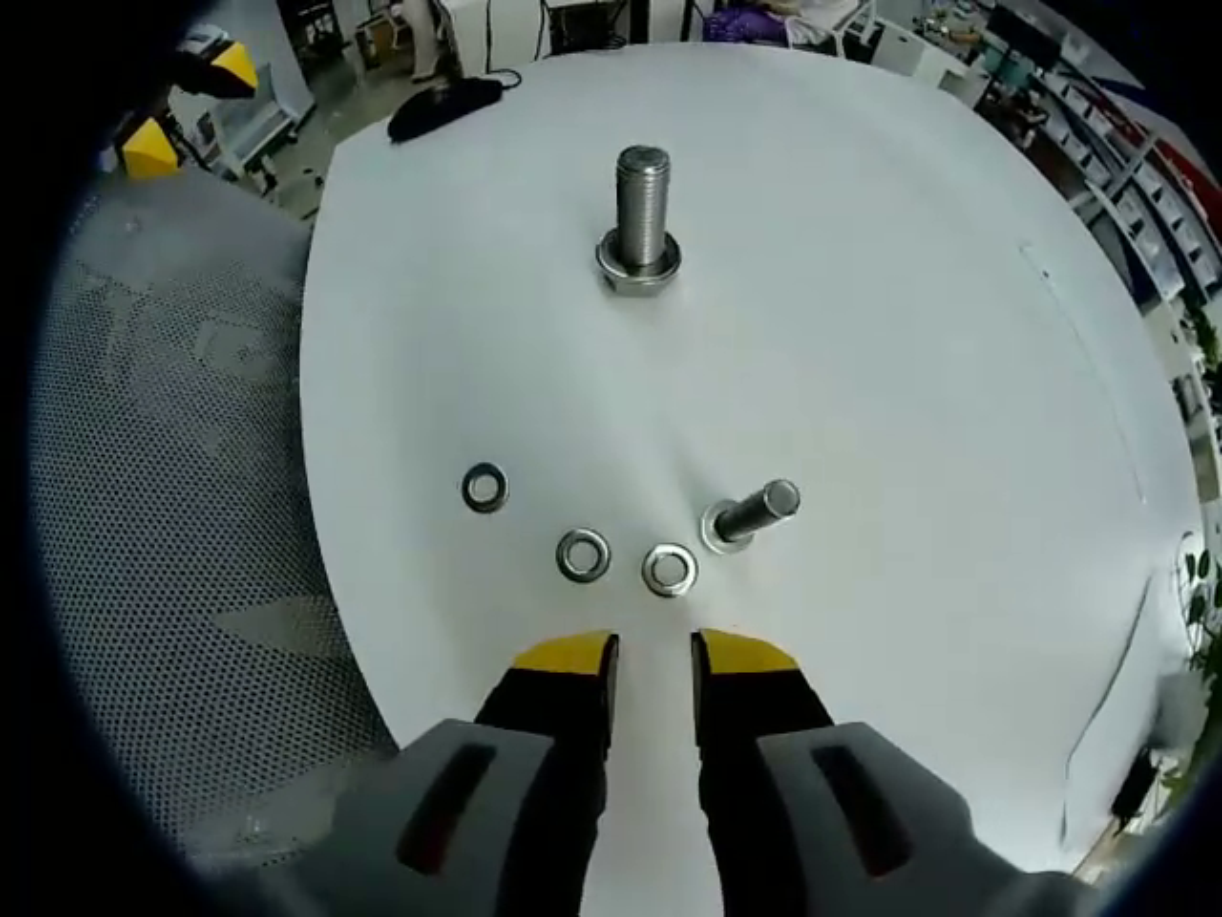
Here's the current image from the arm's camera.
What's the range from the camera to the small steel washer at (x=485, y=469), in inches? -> About 5.9 in.
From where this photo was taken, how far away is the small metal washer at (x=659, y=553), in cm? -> About 14.4 cm.
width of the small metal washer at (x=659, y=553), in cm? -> About 2.0 cm.
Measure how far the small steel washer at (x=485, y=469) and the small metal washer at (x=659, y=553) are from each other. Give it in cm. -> About 7.5 cm.
